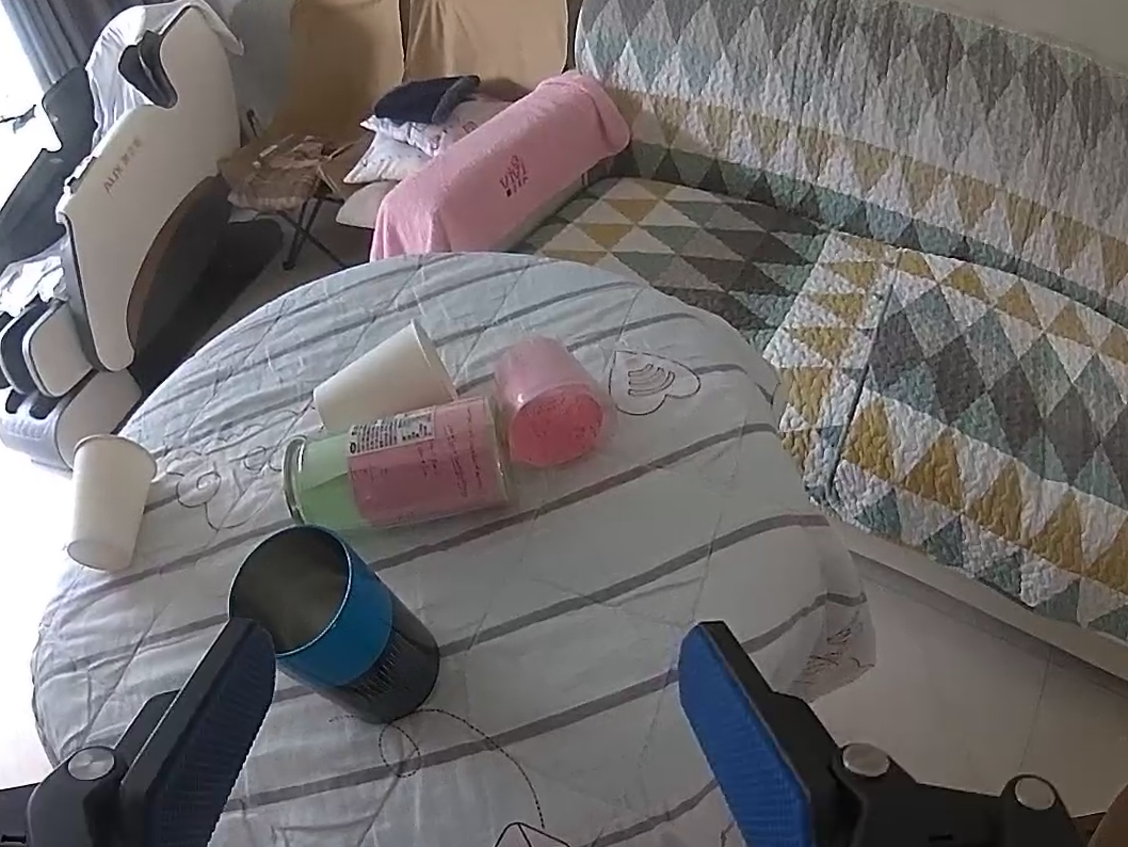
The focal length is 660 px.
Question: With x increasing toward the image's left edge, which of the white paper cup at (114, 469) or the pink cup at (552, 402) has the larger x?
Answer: the white paper cup

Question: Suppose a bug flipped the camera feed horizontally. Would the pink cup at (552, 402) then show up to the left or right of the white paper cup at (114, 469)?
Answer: left

